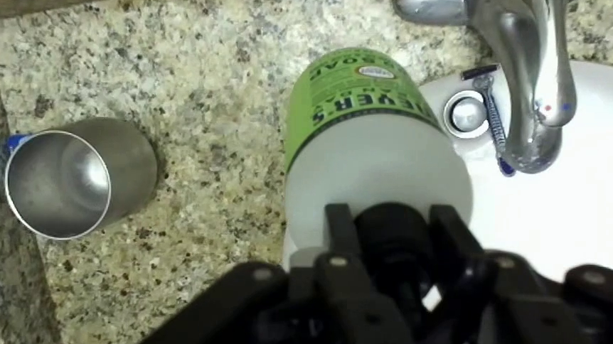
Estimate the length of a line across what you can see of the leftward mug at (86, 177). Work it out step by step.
Actual size ~ 11.6 cm
Opposite edges: (5, 196), (156, 161)
Size in the image = sqrt((156 - 5)**2 + (196 - 161)**2) = 155 px
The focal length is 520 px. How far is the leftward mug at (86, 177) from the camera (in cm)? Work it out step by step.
Distance from the camera = focal length * actual size / size in the image = 520 * 11.6 / 155 = 38.9 cm
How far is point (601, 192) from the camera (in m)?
0.448
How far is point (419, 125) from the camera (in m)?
0.184
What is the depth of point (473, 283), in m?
0.131
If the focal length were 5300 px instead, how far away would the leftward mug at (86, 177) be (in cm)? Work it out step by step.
Distance from the camera = focal length * actual size / size in the image = 5300 * 11.6 / 155 = 396.6 cm
